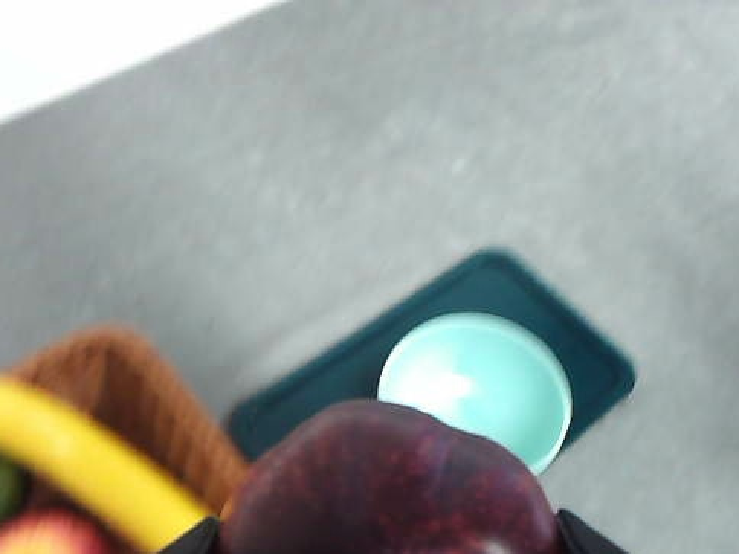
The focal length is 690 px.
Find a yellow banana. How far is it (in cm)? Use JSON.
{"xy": [9, 415], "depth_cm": 37.9}
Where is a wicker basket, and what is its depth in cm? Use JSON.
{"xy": [106, 370], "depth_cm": 44.2}
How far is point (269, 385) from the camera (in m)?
0.49
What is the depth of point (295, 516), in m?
0.10
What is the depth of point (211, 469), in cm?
40.2
